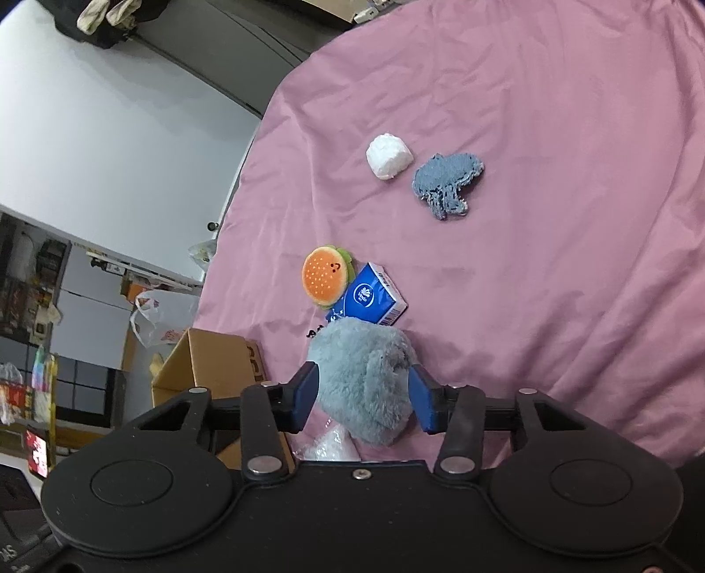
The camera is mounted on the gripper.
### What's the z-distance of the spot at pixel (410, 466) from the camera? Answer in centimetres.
5.8 centimetres

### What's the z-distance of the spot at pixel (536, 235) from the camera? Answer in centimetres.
20.5 centimetres

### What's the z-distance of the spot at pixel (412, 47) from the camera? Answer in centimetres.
35.0 centimetres

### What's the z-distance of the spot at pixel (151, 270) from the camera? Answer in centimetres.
134.7 centimetres

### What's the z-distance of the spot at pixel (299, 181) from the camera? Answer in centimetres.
41.5 centimetres

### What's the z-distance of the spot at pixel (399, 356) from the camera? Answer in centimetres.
20.5 centimetres

